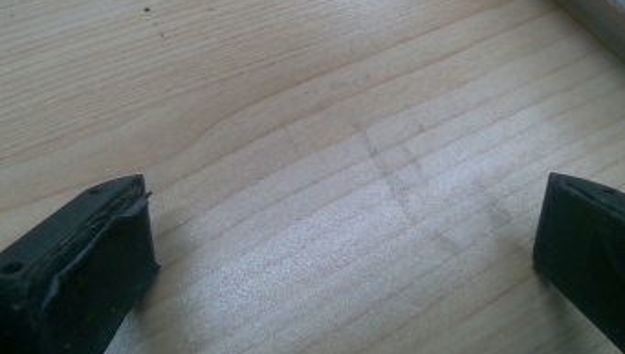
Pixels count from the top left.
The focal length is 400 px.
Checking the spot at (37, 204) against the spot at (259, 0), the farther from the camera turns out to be the spot at (259, 0).
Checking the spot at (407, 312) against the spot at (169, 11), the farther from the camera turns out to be the spot at (169, 11).
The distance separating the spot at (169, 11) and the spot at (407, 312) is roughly 11.9 centimeters.
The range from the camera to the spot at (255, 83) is 12.0 centimeters.
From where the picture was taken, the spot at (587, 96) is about 12.0 centimeters away.
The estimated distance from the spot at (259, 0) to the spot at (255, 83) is 3.5 centimeters.
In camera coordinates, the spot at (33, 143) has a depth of 11.0 centimeters.
